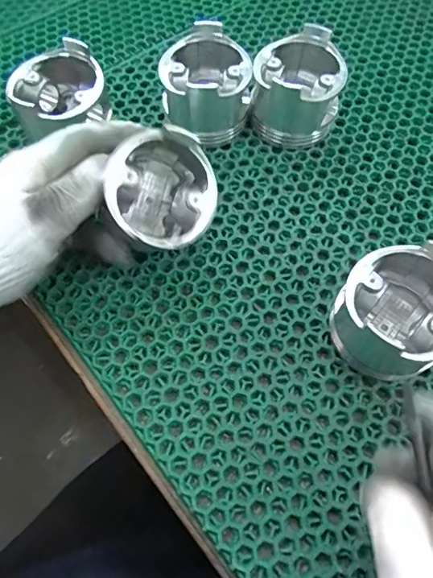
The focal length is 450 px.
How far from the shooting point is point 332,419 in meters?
0.276

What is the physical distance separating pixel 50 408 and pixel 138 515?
606 millimetres

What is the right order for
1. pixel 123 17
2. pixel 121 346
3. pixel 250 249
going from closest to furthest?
pixel 121 346 → pixel 250 249 → pixel 123 17

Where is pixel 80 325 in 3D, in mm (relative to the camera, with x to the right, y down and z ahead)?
(-92, 25, 301)

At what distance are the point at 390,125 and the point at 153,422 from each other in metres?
0.304

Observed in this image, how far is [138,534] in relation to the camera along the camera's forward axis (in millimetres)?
379

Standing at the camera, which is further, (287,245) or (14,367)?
(14,367)

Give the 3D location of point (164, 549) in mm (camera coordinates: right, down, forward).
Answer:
(-43, 215, 368)

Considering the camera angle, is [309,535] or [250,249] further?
[250,249]

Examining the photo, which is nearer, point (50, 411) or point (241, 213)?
point (241, 213)

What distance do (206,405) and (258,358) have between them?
45 mm

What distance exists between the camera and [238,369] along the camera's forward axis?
28.9cm

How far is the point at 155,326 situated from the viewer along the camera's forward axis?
302mm

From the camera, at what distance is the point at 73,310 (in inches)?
11.99

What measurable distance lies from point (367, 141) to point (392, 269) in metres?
0.134

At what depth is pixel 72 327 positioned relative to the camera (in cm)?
30.0

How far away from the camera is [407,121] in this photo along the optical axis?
0.378m

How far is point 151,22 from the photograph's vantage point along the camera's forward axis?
0.432 metres

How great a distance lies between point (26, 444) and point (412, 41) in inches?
36.58

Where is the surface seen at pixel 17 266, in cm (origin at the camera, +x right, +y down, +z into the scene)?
(-11.0, -1.3, 24.7)

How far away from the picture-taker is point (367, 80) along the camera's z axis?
15.66 inches

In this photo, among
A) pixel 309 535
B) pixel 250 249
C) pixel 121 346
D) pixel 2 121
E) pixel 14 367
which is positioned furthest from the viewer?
pixel 14 367

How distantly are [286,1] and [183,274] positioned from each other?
12.50 inches
